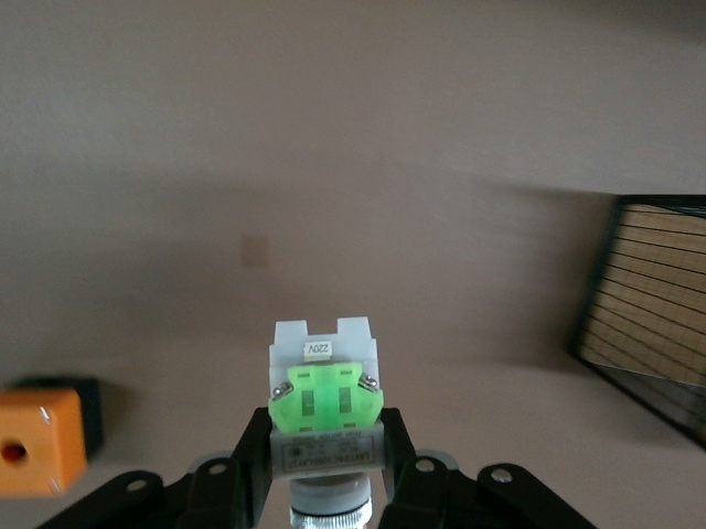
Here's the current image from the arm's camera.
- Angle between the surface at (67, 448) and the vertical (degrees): 4°
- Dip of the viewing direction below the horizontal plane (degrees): 80°
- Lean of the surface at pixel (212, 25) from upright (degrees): 90°
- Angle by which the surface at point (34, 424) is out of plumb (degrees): 88°
